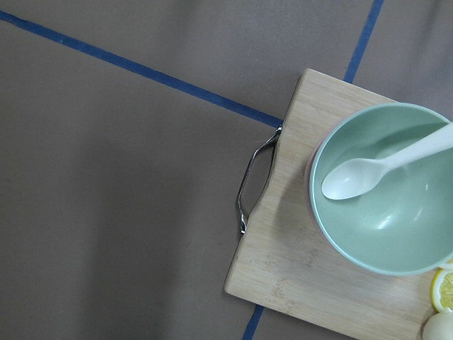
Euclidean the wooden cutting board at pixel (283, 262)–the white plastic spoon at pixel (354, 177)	10.9 centimetres
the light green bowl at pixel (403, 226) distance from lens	29.6 centimetres
